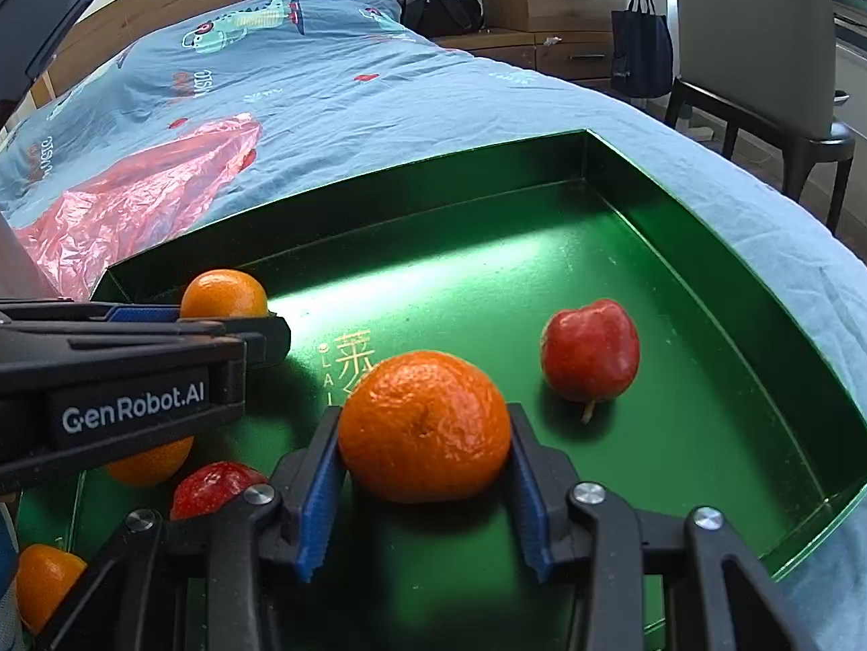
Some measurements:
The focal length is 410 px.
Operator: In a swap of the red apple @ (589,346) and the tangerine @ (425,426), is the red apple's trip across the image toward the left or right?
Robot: left
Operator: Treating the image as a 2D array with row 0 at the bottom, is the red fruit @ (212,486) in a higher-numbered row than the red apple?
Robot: no
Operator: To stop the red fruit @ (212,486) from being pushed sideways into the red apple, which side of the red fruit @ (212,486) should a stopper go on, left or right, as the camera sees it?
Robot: right
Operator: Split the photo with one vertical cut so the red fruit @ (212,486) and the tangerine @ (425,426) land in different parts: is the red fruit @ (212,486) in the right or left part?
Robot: left
